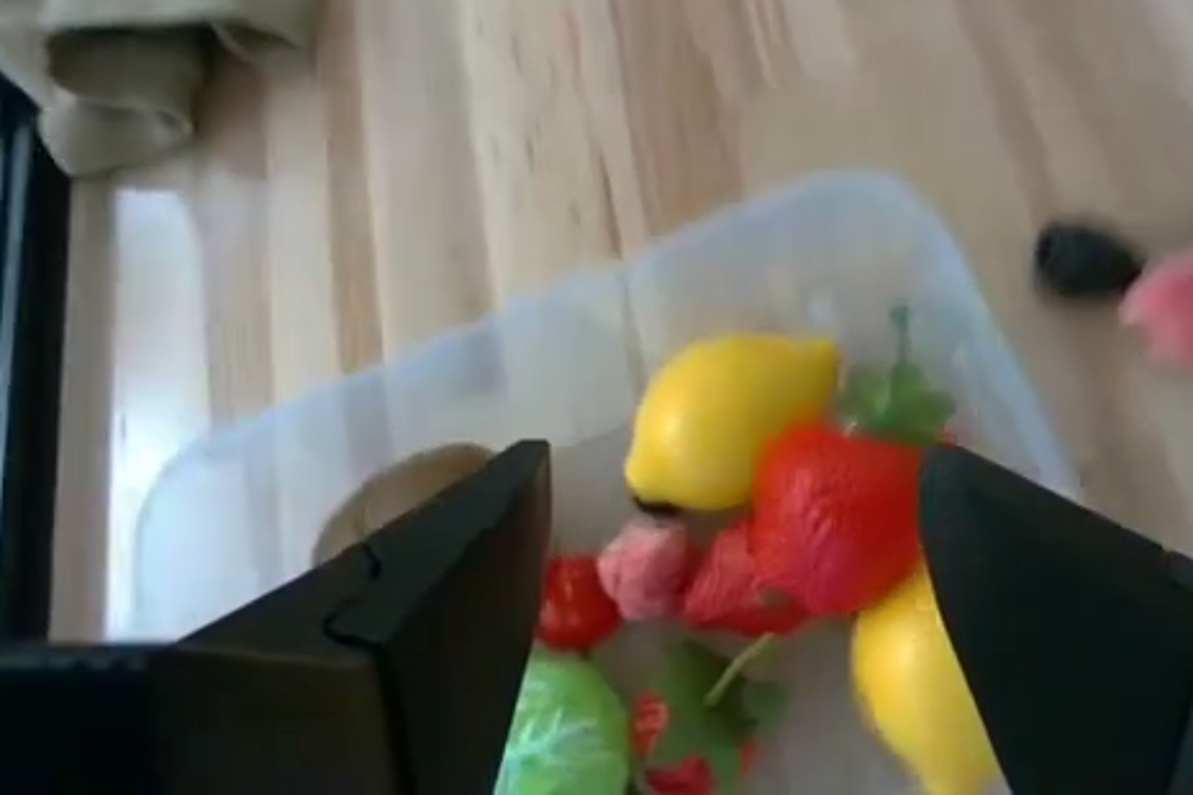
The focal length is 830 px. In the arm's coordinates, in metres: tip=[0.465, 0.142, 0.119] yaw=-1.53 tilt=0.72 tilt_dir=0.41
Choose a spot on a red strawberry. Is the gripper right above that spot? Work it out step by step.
Red strawberry: at (837, 511)
Spot straight below the gripper: (834, 536)
Offset right in the picture: about 0.001 m
Offset up in the picture: about 0.005 m
Picture right, in the arm's axes = (cos(yaw), sin(yaw)) = (cos(-1.53), sin(-1.53)) = (0.041, -0.999)
Picture up, in the arm's axes = (-sin(yaw), cos(yaw)) = (0.999, 0.041)
Move = offset right * picture right + offset up * picture up = 0.001 * (0.041, -0.999) + 0.005 * (0.999, 0.041) = (0.005, -0.001) m
Goal = tip + move = (0.465, 0.142) + (0.005, -0.001) = (0.470, 0.141) m
Length of the move = sqrt(0.005^2 + (-0.001)^2) = 0.005 m
Lined up (within 0.02 m)? 0.005 < 0.02, so yes
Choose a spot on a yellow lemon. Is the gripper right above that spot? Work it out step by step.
Yellow lemon: at (724, 416)
Spot straight below the gripper: (834, 536)
Offset right in the picture: about -0.025 m
Offset up in the picture: about 0.029 m
Picture right, in the arm's axes = (cos(yaw), sin(yaw)) = (cos(-1.53), sin(-1.53)) = (0.041, -0.999)
Picture up, in the arm's axes = (-sin(yaw), cos(yaw)) = (0.999, 0.041)
Move = offset right * picture right + offset up * picture up = -0.025 * (0.041, -0.999) + 0.029 * (0.999, 0.041) = (0.028, 0.026) m
Goal = tip + move = (0.465, 0.142) + (0.028, 0.026) = (0.493, 0.168) m
Length of the move = sqrt(0.028^2 + 0.026^2) = 0.038 m
Lined up (within 0.02 m)? 0.038 >= 0.02, so no
